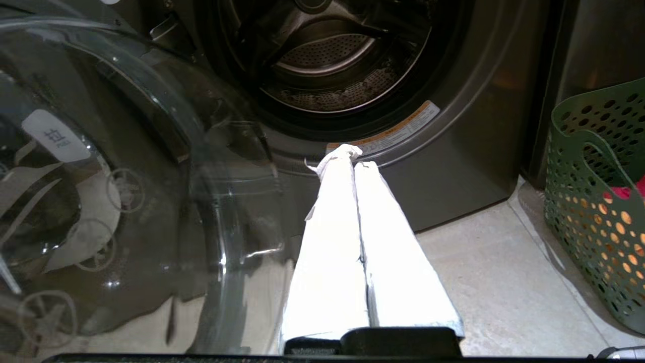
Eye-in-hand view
Does the gap between the lens and the spot at (472, 79) exceed 400 millimetres? True or false?
Answer:
True
What depth would a depth sensor at the camera report for the spot at (512, 70), in millimetres?
Answer:
581 millimetres
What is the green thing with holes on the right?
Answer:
It is a plastic laundry basket.
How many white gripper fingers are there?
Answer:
Two.
From where this photo was taken, how far away is the green perforated laundry basket at (594, 201), in millimetres?
Answer:
527 millimetres
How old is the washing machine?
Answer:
Can't tell from the photo.
